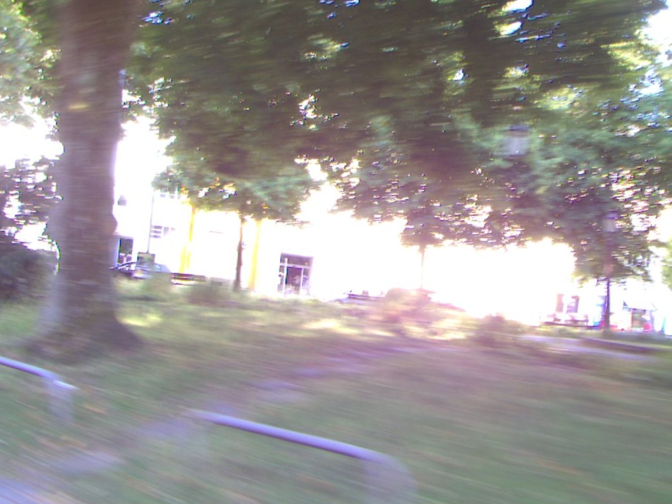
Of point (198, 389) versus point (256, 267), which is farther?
point (256, 267)

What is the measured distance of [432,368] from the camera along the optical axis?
728 cm

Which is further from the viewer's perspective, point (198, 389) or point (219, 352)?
point (219, 352)

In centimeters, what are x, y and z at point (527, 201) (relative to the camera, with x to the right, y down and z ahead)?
(659, -167, 2255)

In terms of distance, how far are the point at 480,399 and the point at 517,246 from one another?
18.3m

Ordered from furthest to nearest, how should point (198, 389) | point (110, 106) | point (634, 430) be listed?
point (110, 106) → point (198, 389) → point (634, 430)

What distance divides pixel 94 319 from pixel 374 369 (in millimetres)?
2965

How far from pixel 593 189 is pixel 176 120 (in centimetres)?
1779

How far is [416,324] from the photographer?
11.7m

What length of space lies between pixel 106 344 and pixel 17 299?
5118 mm

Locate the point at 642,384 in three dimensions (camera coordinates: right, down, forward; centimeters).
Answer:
(320, 132, 658)

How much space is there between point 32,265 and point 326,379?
6.55 metres

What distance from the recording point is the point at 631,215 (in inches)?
969

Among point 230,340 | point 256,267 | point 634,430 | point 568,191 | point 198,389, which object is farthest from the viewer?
point 256,267

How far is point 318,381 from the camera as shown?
711 cm

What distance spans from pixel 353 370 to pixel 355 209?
53.4 ft

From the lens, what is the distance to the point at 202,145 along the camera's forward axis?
11.4 meters

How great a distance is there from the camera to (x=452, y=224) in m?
22.0

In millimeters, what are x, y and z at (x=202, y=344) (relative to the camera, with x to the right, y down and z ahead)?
(-1586, 1082, 8232)

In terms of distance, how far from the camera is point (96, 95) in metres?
7.44

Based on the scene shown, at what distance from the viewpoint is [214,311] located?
473 inches

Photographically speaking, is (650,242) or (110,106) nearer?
(110,106)

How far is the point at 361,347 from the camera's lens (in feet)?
28.6
